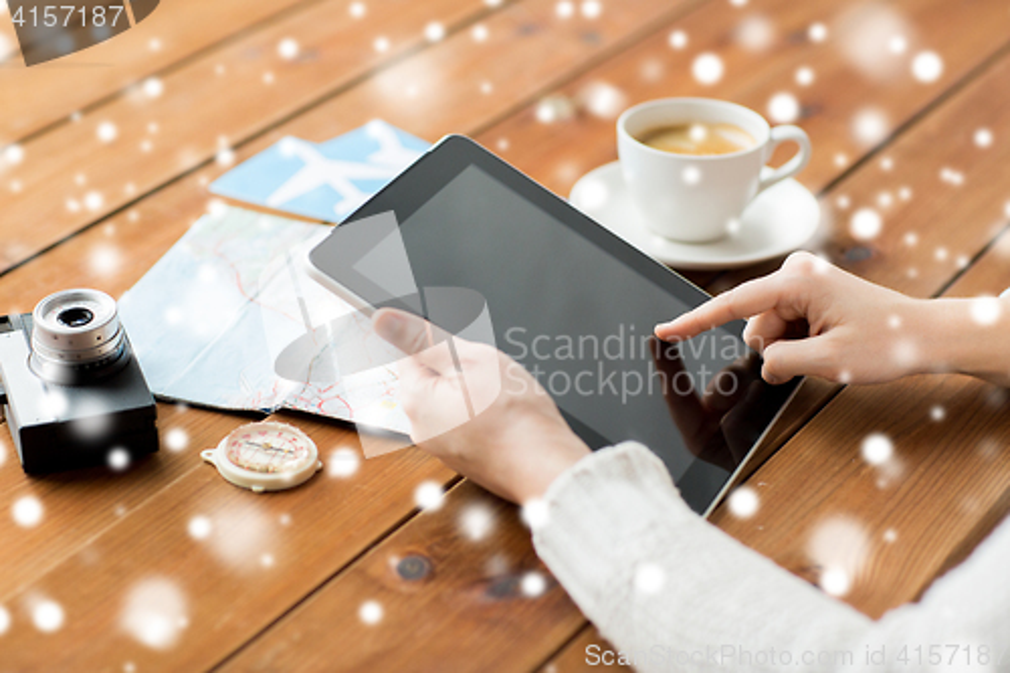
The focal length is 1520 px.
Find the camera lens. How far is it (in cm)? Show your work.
Pixel: (75, 336)
Endpoints: (37, 372), (114, 300)
Size in pixels = sqrt((114 - 37)^2 + (372 - 300)^2) = 105 px
True size ≈ 5.0 cm
Distance = focal length * true size / size in pixels = 1520 * 5.0 / 105 = 72.4 cm
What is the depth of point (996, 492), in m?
0.739
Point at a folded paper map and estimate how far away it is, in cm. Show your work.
Pixel: (255, 324)
Endpoints: (148, 273), (409, 423)
Size in pixels = sqrt((409 - 148)^2 + (423 - 273)^2) = 301 px
True size ≈ 16.2 cm
Distance = focal length * true size / size in pixels = 1520 * 16.2 / 301 = 81.8 cm
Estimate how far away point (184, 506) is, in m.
0.717
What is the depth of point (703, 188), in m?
0.867
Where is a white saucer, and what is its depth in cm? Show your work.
Pixel: (736, 249)
Endpoints: (572, 205), (813, 233)
Size in pixels = sqrt((813 - 572)^2 + (233 - 205)^2) = 243 px
True size ≈ 14.5 cm
Distance = focal length * true size / size in pixels = 1520 * 14.5 / 243 = 90.7 cm
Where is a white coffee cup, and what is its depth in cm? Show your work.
Pixel: (699, 176)
Endpoints: (625, 176), (809, 156)
Size in pixels = sqrt((809 - 625)^2 + (176 - 156)^2) = 185 px
True size ≈ 10.6 cm
Distance = focal length * true size / size in pixels = 1520 * 10.6 / 185 = 87.1 cm
